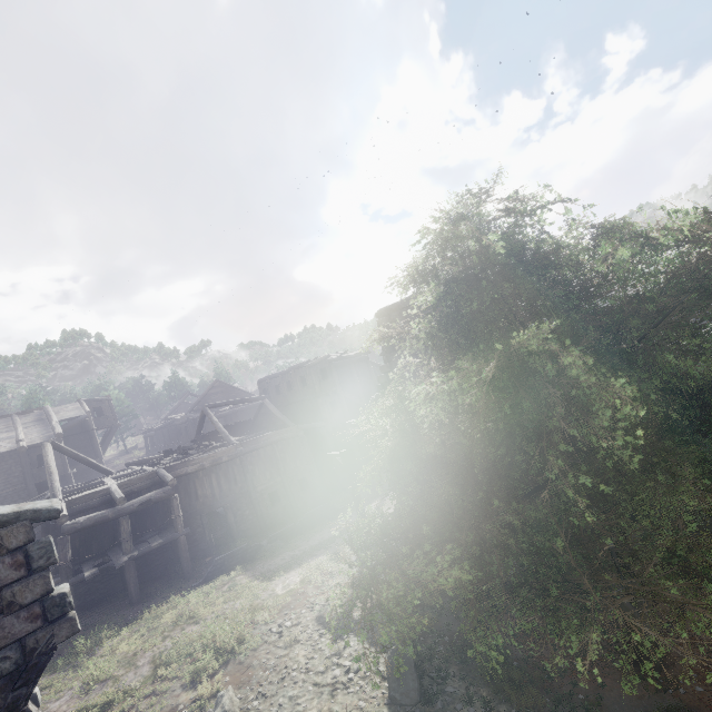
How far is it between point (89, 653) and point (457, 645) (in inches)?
517

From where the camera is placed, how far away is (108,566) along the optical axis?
16.2 m

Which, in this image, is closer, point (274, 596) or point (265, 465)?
point (274, 596)

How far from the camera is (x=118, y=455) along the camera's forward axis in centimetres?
4962

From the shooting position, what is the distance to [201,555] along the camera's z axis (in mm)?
20562

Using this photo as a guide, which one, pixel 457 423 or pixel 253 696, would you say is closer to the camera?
pixel 457 423

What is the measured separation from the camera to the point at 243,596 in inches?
587

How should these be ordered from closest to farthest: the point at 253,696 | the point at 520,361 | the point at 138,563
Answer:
the point at 520,361 → the point at 253,696 → the point at 138,563

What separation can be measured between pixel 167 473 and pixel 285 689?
13241 mm

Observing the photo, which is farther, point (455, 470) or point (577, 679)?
point (577, 679)

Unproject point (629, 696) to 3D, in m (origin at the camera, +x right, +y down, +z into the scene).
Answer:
(5.90, 7.37, 7.70)

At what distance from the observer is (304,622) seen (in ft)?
40.8

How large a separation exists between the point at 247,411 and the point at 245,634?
32927 millimetres

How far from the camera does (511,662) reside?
855 centimetres

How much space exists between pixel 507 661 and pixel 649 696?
2852 millimetres

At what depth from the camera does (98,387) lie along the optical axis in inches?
2296

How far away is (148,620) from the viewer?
14578 mm

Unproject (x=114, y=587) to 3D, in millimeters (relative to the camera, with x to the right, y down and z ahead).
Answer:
(-12128, 11626, 17844)

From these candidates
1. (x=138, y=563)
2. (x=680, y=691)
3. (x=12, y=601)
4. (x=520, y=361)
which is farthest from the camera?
(x=138, y=563)

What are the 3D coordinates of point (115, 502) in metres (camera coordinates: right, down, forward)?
(-11.73, 7.13, 17.34)

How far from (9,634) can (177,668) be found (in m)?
8.37

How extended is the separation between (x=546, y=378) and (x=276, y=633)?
1318 centimetres

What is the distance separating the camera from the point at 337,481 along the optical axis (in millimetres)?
28312
